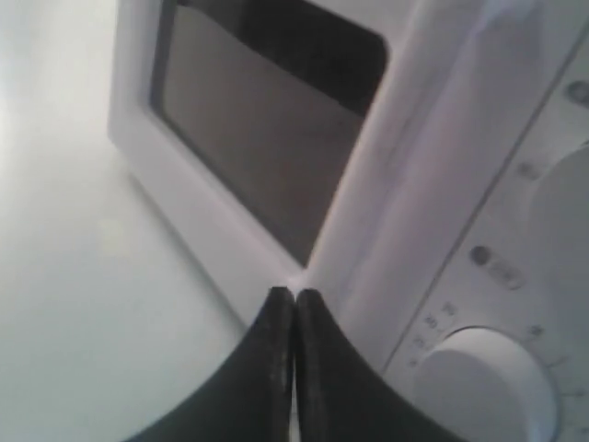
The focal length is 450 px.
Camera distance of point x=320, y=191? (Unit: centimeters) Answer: 24.8 centimeters, roughly.
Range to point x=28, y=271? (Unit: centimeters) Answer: About 30.9 centimeters.
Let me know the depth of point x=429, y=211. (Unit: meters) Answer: Approximately 0.171 meters.
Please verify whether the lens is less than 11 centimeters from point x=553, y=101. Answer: Nope.
